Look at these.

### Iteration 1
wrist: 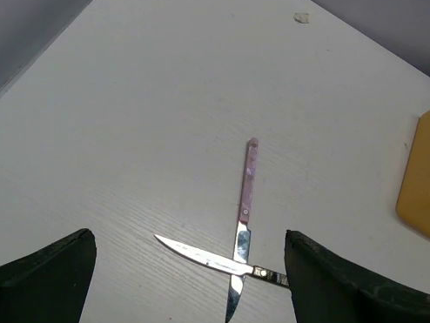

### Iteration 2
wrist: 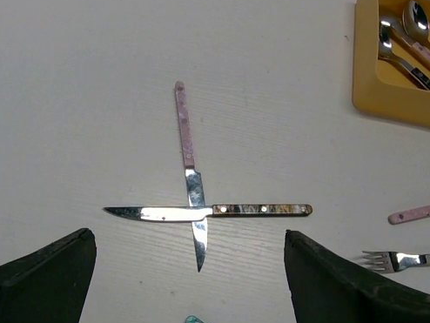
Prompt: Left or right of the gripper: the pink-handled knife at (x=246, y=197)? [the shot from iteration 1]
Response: right

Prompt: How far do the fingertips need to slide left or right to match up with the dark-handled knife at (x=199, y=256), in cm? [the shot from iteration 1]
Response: 0.4 cm to the right

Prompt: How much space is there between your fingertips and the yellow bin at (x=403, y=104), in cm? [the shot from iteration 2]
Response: about 39.8 cm

